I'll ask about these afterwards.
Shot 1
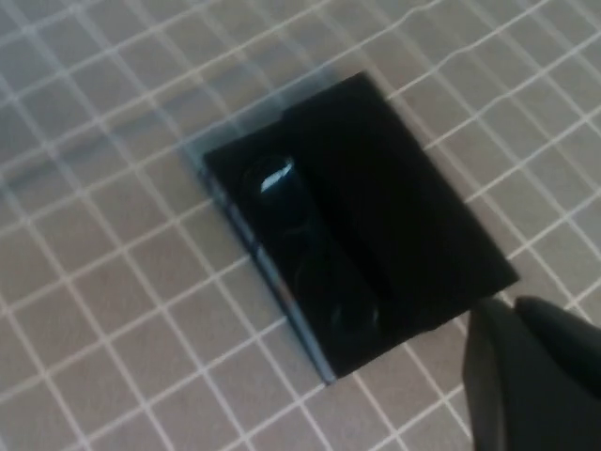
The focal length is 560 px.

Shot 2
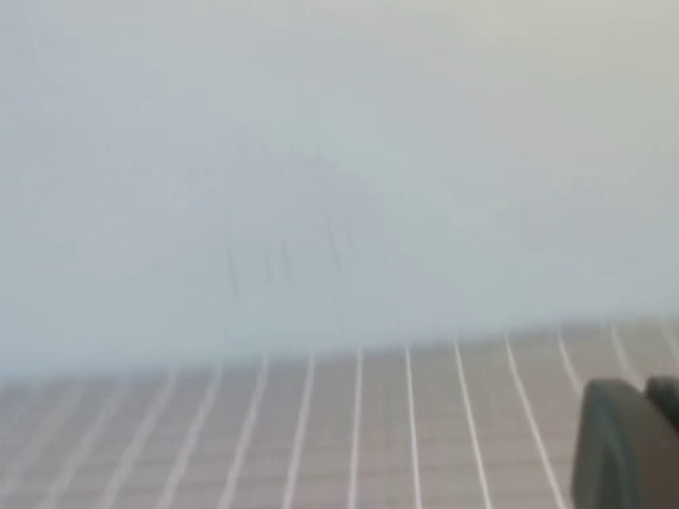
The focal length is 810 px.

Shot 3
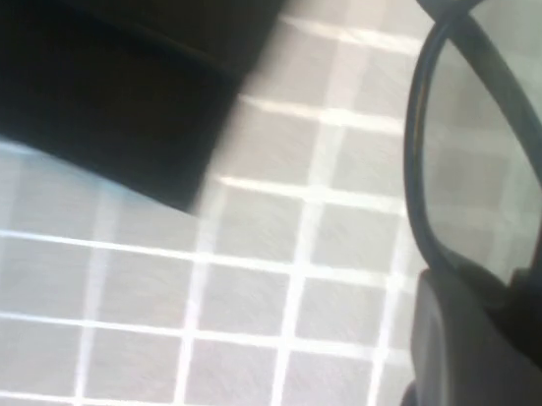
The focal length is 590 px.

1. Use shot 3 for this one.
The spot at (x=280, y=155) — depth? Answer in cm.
28.2
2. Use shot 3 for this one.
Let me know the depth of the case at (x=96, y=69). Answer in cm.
24.3
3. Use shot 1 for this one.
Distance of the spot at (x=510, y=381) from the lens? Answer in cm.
8.1
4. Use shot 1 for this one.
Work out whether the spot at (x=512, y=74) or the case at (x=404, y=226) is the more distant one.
spot at (x=512, y=74)
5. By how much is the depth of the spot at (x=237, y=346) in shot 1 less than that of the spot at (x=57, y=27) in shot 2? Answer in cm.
39.0
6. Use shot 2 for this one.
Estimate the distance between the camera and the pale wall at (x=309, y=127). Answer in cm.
76.3
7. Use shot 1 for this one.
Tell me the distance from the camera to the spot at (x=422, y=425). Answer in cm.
35.0
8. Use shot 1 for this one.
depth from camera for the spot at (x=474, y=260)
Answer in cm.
34.3
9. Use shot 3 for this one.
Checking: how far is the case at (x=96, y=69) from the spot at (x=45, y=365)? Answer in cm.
14.2
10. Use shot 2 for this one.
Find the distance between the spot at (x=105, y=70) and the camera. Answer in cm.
75.4
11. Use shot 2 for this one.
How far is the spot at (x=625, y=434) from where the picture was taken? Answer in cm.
9.5
